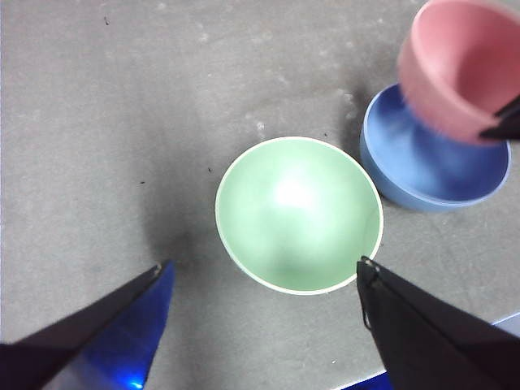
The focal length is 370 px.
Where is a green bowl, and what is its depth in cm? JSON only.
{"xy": [298, 210], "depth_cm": 39.4}
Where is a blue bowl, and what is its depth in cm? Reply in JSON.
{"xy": [425, 171], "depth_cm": 42.2}
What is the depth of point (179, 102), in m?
0.448
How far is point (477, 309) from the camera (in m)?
0.375
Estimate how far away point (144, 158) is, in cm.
41.6
